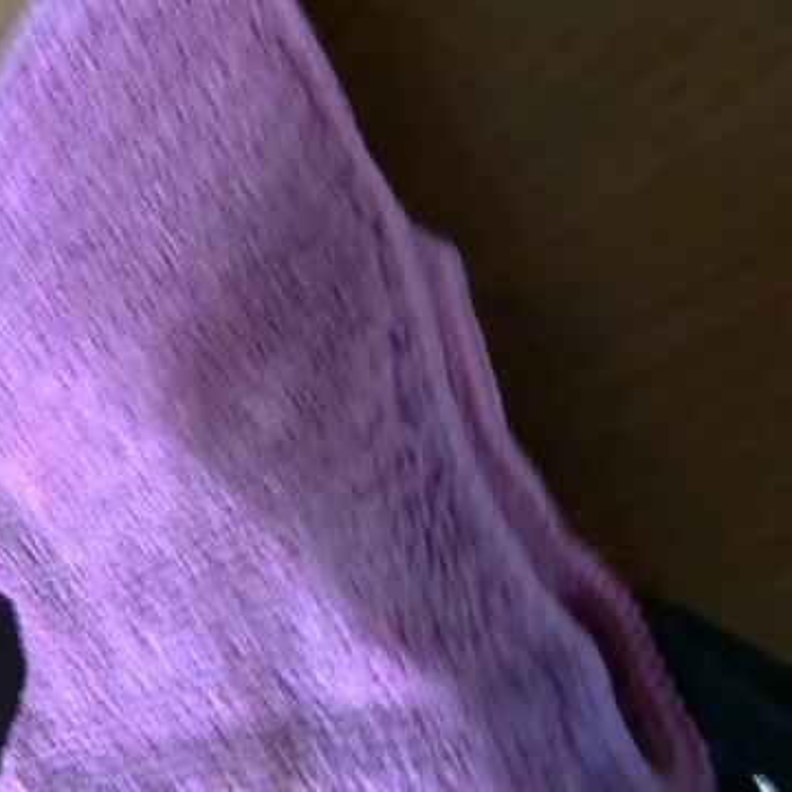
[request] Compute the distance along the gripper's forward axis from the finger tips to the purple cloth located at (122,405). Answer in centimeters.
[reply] About 4.7cm.
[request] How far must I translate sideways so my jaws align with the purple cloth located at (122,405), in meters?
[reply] 0.038m left.
